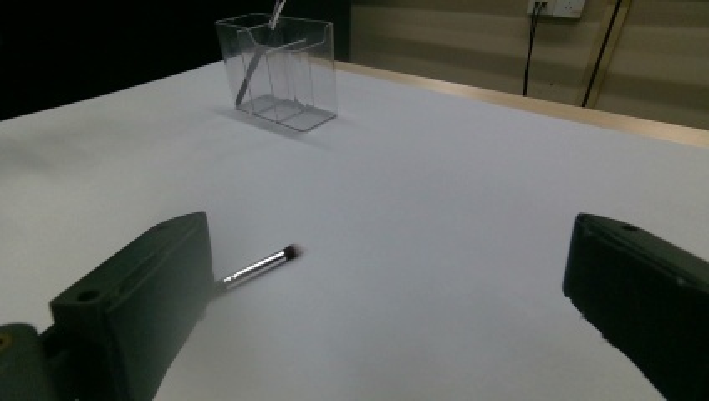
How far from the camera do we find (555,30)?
4.149 ft

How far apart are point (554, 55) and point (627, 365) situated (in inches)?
55.77

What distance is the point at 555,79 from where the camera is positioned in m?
1.34

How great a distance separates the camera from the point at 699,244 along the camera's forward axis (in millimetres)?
229

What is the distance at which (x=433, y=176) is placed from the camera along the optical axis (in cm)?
30.9

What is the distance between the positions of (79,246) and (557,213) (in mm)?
343

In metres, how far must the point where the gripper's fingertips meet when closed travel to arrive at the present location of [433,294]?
0.11

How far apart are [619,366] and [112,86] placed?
94.8cm

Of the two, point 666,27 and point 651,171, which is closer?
point 651,171

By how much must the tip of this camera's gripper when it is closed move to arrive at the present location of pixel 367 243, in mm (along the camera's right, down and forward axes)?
(0, 23, 134)

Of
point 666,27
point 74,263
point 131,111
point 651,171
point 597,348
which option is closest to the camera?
point 597,348

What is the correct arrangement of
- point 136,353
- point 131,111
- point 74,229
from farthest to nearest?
point 131,111, point 74,229, point 136,353

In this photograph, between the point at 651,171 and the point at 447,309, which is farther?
the point at 651,171

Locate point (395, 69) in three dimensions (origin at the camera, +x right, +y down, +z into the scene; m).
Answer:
(0.194, -0.612, 1.702)

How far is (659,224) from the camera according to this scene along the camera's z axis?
9.71 inches

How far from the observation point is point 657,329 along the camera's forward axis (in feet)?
0.22

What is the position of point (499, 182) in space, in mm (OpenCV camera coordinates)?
(119, -14, 297)

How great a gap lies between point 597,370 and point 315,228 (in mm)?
179

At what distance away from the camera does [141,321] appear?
0.205ft

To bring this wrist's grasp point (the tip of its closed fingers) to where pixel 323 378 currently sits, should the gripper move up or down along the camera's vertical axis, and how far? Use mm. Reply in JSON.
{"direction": "down", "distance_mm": 78}

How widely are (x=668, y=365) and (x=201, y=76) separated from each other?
24.65 inches

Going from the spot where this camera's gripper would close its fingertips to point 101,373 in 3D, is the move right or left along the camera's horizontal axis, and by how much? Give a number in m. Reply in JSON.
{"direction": "left", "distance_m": 0.048}

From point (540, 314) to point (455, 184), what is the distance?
130 mm

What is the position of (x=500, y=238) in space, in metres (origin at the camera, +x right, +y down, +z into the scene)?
(0.098, 0.026, 0.243)

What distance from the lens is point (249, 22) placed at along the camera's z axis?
16.46 inches

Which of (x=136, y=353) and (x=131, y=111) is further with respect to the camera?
(x=131, y=111)

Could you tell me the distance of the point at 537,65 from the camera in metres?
1.35
